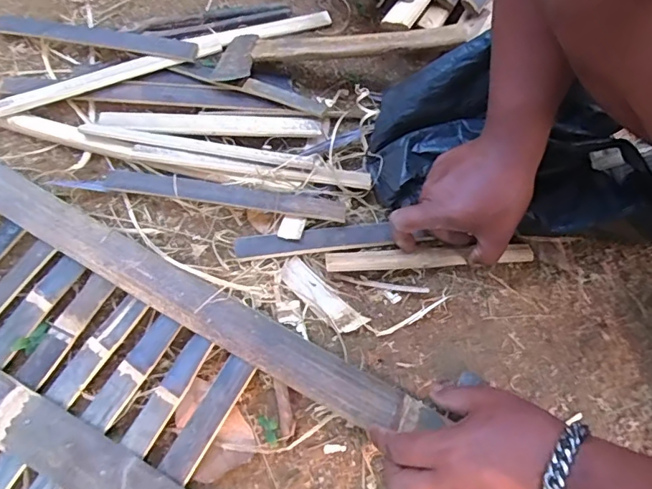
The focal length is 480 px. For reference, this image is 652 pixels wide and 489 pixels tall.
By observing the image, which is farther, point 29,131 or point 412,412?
point 29,131

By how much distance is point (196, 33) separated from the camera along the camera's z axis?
57.6 centimetres

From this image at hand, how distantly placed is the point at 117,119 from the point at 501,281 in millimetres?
444

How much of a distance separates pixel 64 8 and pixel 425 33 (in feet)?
1.456

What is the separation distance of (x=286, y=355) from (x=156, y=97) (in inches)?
12.73

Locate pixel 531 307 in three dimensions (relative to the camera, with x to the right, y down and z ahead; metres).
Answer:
(0.205, 0.063, 0.480)

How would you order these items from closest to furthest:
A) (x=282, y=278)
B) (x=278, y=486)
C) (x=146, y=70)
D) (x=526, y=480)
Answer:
(x=526, y=480)
(x=278, y=486)
(x=282, y=278)
(x=146, y=70)

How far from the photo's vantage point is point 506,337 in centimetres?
46.8

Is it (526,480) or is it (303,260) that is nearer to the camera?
(526,480)

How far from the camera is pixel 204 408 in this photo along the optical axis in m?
0.408

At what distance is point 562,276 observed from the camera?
0.493 meters

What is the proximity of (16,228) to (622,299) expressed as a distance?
1.962ft

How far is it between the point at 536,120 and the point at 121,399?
0.412 meters

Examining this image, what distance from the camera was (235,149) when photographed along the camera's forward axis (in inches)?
19.77

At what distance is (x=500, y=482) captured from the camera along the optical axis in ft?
1.045

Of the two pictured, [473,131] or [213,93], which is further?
[213,93]

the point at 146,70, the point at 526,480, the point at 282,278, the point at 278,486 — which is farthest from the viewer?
the point at 146,70

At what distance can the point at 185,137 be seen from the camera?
1.681 ft

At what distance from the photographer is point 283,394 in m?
0.433

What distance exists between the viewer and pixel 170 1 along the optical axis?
600 millimetres

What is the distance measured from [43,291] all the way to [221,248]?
0.543 ft

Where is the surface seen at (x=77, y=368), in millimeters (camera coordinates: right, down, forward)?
(-214, 107, 414)

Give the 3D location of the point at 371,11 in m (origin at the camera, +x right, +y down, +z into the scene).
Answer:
(0.059, -0.297, 0.614)
